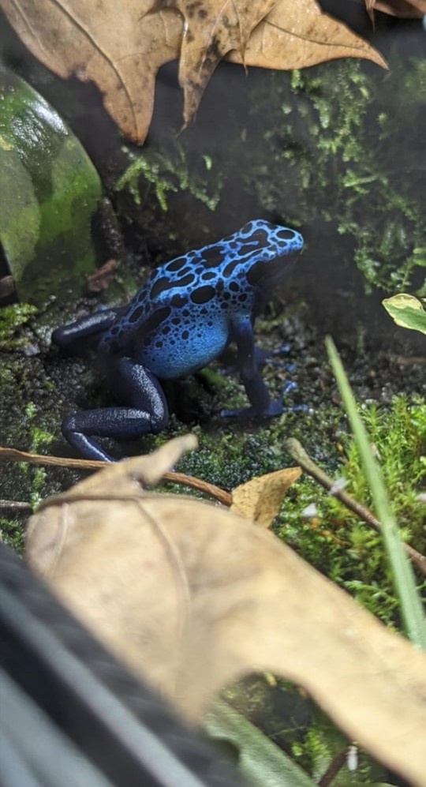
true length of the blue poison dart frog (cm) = 4.7
